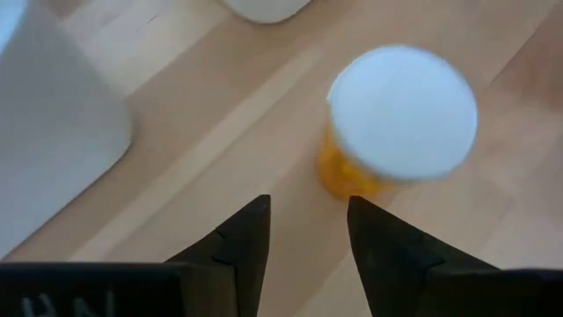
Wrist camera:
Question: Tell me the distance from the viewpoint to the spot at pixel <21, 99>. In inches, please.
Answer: 3.1 in.

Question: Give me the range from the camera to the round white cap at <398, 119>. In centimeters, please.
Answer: 8.8 cm.

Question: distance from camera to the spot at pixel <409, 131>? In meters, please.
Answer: 0.087 m.

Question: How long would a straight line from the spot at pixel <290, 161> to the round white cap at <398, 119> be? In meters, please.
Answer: 0.070 m.

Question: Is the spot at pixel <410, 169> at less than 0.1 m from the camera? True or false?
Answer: True.

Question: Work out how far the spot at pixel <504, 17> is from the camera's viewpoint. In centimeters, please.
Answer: 18.0 cm.

